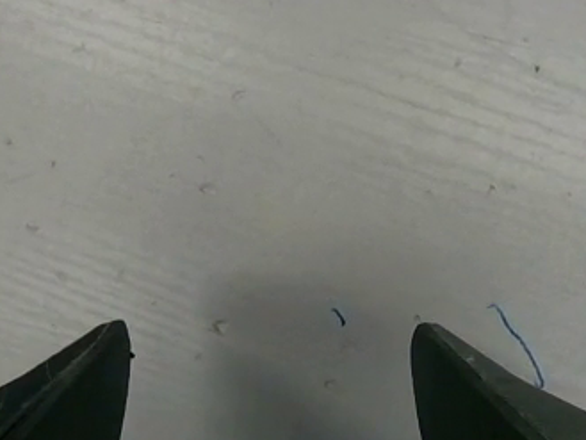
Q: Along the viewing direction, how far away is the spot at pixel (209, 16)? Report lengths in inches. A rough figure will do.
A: 7
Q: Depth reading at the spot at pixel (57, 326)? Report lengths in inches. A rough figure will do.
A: 7
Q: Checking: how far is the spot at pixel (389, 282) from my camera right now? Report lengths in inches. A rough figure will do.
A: 7
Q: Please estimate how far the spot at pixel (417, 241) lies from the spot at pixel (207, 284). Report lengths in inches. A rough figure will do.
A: 2
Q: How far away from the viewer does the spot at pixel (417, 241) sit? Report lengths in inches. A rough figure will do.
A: 7
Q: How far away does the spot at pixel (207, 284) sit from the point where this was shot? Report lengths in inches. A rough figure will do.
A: 7
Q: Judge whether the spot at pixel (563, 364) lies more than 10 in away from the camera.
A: no
